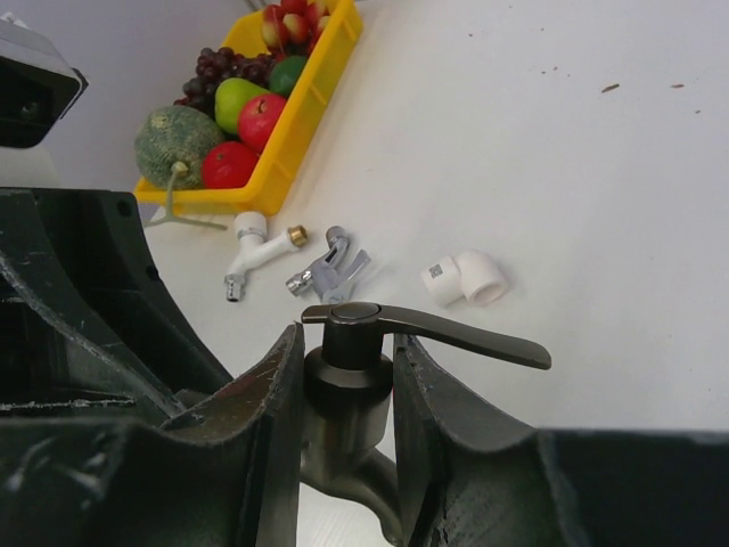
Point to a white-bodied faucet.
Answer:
[260,248]

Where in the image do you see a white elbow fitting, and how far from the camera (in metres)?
(467,277), 0.352 metres

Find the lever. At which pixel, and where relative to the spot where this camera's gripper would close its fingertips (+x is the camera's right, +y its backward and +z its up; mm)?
(456,333), offset (31, 18, 4)

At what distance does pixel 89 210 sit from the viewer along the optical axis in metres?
0.190

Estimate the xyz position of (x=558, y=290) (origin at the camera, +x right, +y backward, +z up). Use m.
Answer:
(0.151, -0.345, -0.010)

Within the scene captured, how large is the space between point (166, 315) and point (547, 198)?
12.77 inches

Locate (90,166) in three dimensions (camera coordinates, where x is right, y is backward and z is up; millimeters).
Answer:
(-417, -672, 168)

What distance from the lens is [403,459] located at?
0.032 meters

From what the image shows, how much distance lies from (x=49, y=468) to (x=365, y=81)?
63.0 centimetres

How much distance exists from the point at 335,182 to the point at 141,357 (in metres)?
0.372

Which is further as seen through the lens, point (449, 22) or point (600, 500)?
point (449, 22)

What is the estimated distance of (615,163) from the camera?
37.3cm

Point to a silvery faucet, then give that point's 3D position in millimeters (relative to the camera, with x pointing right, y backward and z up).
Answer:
(330, 270), at (-33, -438, 6)

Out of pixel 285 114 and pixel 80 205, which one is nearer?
pixel 80 205

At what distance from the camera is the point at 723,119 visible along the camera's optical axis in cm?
34.7

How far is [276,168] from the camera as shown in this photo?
20.88 inches

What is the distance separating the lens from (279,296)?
0.485 m

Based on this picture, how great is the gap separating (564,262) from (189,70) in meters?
0.701

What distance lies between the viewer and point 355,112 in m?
0.574

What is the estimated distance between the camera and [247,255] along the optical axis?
507 mm

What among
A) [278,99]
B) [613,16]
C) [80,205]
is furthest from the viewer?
[278,99]
